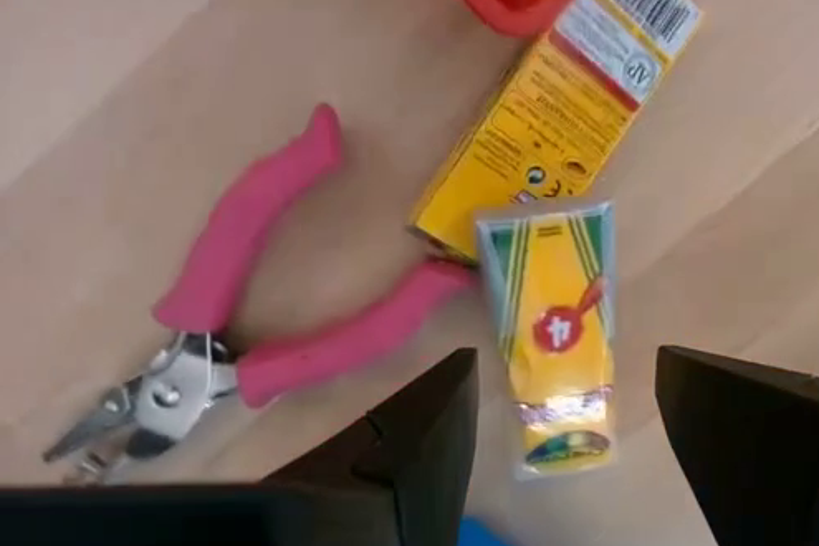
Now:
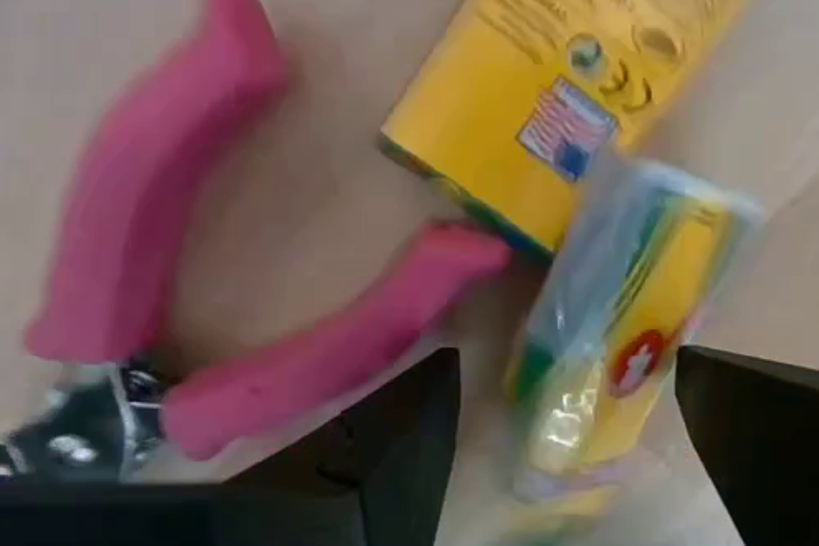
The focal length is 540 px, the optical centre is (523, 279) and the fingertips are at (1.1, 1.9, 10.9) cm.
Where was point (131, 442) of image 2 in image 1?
[208, 392]
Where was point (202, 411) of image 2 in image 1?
[262, 372]
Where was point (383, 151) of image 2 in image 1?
[412, 231]
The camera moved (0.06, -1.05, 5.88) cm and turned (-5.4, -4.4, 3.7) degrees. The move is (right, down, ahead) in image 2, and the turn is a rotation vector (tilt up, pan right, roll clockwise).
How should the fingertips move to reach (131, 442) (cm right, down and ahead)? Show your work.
Match in image 1: (208, 392)
Lens distortion: small
With the camera's turn undone = (208, 392) rotated by (5.4, 4.4, -3.7) degrees = (272, 354)
Shift in x = 272 - 131 = 141 px
Pixels from centre = 272 - 523 = -251 px
Depth = (focal length * move right - pixels from centre * move ahead) / shift = (540 * 0.06 - (-251) * 5.88) / 141 = (32.4 - (-1475.88)) / 141 = 1508.28 / 141 = 10.7 cm
Right of the camera: about -7.9 cm
Down from the camera: about 3.3 cm
From the fingertips = (right, down, depth) - fingertips = (-7.9, 3.3, 10.7) - (1.1, 1.9, 10.9) = (-9.0, 1.4, -0.2) cm
Between the fingers? no
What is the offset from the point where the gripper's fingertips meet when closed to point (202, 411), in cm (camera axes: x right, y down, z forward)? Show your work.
Match in image 1: (262, 372)
Lens distortion: small
With the camera's turn undone = (262, 372) rotated by (5.4, 4.4, -3.7) degrees = (319, 333)
Shift in x = 319 - 202 = 117 px
Pixels from centre = 319 - 523 = -204 px
Depth = (focal length * move right - pixels from centre * move ahead) / shift = (540 * 0.06 - (-204) * 5.88) / 117 = (32.4 - (-1199.52)) / 117 = 1231.92 / 117 = 10.5 cm
Right of the camera = (x - centre x) * depth / focal length = (202 - 523) * 10.5 / 540 = -6.2 cm
Down from the camera = (y - centre y) * depth / focal length = (411 - 279) * 10.5 / 540 = 2.6 cm
From the fingertips = (right, down, depth) - fingertips = (-6.2, 2.6, 10.5) - (1.1, 1.9, 10.9) = (-7.3, 0.7, -0.4) cm
Between the fingers? no
